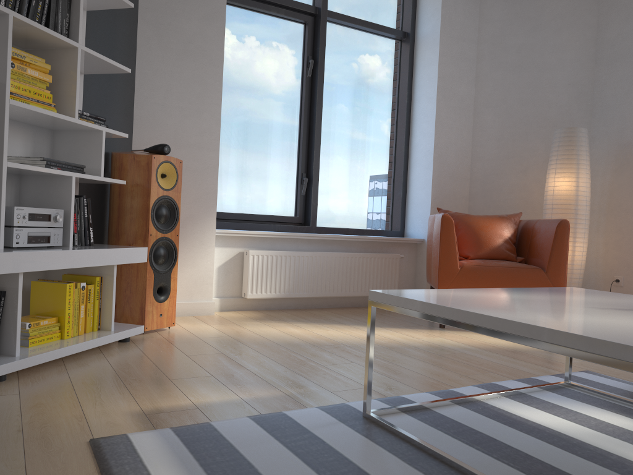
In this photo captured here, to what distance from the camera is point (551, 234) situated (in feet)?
12.3

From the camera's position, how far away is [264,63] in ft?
14.7

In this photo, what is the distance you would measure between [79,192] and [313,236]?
5.96 feet

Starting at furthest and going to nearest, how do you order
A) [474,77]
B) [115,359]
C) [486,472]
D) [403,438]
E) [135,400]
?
[474,77] → [115,359] → [135,400] → [403,438] → [486,472]

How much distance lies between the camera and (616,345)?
1112mm

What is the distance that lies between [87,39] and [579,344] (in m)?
2.97

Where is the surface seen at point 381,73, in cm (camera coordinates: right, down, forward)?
(60, -151, 505)

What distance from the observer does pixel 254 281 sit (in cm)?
405

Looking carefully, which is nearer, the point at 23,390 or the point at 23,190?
the point at 23,390

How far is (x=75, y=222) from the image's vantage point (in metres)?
2.65

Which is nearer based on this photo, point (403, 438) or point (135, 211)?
point (403, 438)

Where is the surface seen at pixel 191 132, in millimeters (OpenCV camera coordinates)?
(-848, -718, 3733)

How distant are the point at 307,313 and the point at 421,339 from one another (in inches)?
42.5

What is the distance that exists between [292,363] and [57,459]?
4.22 ft

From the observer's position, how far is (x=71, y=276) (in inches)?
108

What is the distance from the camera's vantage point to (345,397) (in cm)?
211

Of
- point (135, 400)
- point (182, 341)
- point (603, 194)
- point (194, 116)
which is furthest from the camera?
point (603, 194)

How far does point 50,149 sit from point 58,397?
1422 mm

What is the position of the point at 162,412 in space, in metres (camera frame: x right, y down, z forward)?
(-0.52, 0.59, 1.85)

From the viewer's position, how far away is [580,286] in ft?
14.4

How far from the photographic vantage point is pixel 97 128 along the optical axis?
2719 mm

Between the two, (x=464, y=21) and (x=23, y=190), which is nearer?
(x=23, y=190)

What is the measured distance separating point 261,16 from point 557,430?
12.4ft
